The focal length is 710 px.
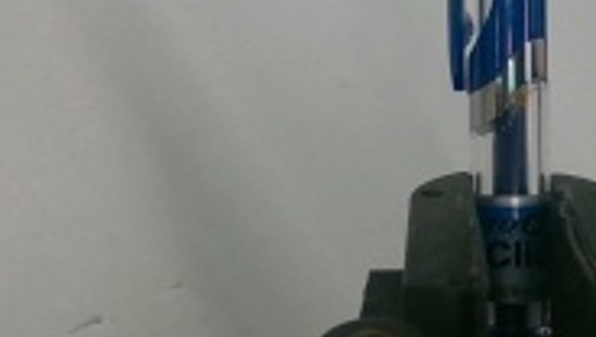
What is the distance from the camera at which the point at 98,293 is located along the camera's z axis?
0.516ft

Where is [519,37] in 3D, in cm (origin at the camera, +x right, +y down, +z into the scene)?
(2.6, -1.6, 8.2)

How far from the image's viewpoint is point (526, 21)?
81 mm

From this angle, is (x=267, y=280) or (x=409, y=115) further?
(x=409, y=115)

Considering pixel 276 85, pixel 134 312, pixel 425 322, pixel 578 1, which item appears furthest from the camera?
pixel 578 1

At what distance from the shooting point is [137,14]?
180 mm

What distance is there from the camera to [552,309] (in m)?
0.087

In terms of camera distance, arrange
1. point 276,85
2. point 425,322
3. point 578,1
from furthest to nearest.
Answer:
point 578,1, point 276,85, point 425,322

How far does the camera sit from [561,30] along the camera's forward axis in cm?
20.0

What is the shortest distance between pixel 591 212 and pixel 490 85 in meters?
0.021

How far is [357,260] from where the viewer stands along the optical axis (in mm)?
168

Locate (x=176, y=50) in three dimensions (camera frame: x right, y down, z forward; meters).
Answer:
(-0.028, -0.028, 0.179)

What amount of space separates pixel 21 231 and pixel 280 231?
0.173 feet

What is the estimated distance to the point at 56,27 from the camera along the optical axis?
176 millimetres

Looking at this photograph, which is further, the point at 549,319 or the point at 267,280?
the point at 267,280

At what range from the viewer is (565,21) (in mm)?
202

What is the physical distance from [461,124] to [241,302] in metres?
0.073

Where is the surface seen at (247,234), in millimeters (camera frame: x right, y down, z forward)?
(-11, 15, 166)

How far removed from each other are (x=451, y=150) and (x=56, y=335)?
0.100m

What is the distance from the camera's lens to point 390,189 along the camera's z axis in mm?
175

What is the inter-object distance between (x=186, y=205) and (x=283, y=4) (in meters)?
0.059

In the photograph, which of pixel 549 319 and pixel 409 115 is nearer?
pixel 549 319
